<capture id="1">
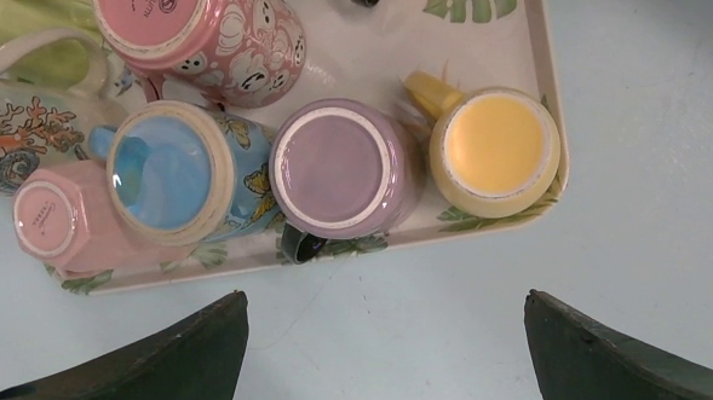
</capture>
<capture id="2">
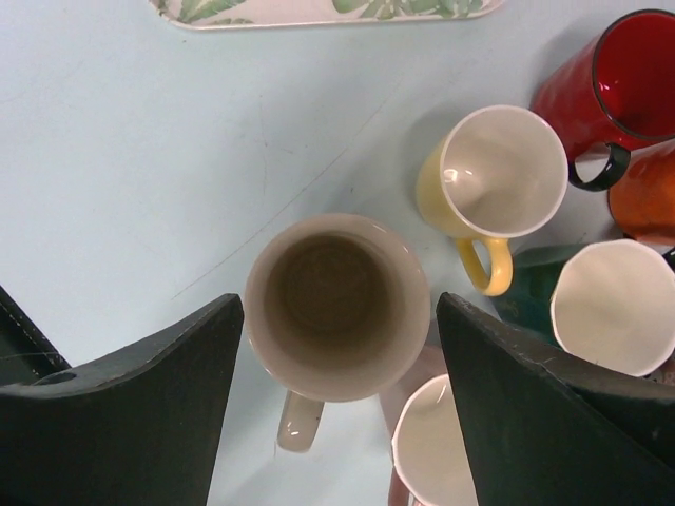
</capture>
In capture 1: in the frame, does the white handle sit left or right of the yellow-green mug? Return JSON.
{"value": "left"}
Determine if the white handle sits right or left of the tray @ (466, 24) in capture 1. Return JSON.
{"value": "left"}
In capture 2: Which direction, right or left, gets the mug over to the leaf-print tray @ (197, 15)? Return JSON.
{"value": "left"}
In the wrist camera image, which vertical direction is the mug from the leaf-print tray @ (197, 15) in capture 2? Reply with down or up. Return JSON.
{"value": "down"}
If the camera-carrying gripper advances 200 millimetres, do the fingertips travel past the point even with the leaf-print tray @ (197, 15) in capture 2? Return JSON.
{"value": false}
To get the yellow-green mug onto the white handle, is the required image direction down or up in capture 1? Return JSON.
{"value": "up"}
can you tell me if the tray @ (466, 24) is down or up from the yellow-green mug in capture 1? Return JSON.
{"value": "up"}
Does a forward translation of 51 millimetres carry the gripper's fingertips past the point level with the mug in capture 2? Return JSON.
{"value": false}
